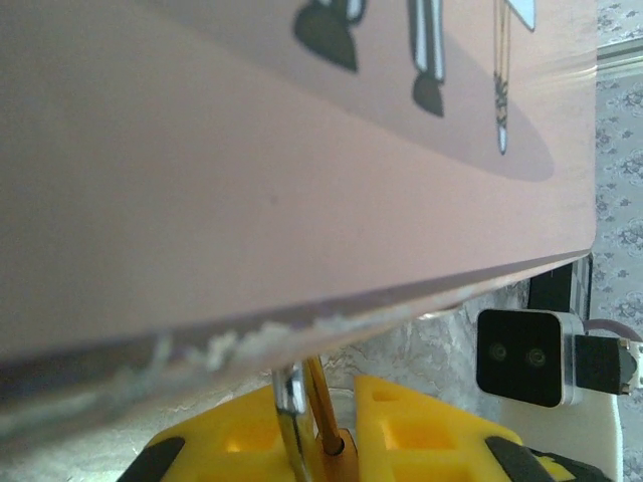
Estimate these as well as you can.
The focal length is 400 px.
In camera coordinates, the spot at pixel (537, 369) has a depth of 6.9in.
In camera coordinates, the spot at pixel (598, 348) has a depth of 6.6in.
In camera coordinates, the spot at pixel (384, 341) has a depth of 7.8in.
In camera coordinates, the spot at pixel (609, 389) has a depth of 6.4in.
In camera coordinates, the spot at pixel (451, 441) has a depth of 2.3in.
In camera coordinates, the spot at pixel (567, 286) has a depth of 16.5in.
